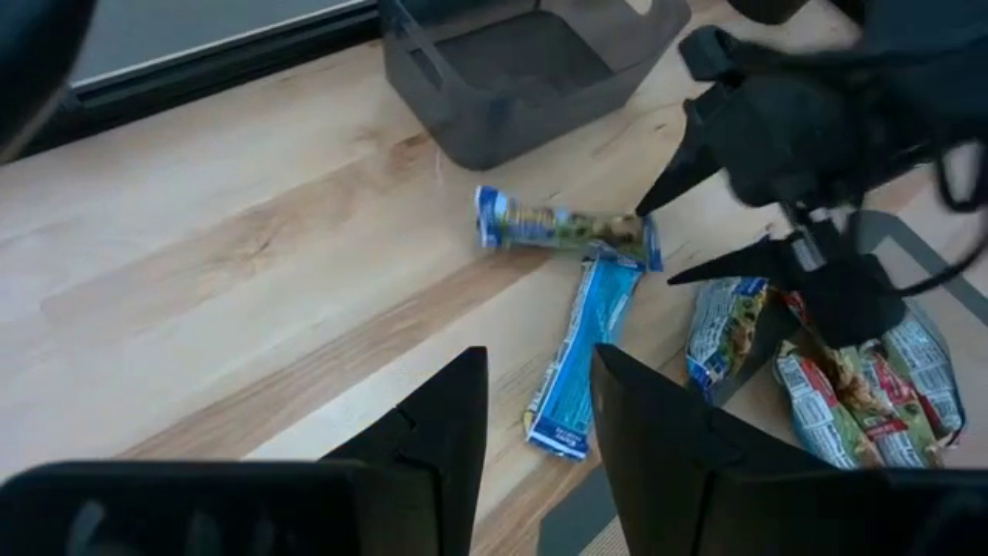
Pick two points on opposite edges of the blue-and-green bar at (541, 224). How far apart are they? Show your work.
True size ≈ 12.3 cm
Opposite edges: (476, 215), (655, 240)
Size in the image = √((655 - 476)² + (240 - 215)²) = 181 px
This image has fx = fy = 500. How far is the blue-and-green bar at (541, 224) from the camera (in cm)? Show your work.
Depth = focal length × true size / size in the image = 500 × 12.3 / 181 = 34.0 cm
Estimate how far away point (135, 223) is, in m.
0.29
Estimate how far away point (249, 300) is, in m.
0.29
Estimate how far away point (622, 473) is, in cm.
8.6
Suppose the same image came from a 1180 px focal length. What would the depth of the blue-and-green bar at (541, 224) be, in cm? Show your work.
Depth = focal length × true size / size in the image = 1180 × 12.3 / 181 = 80.2 cm
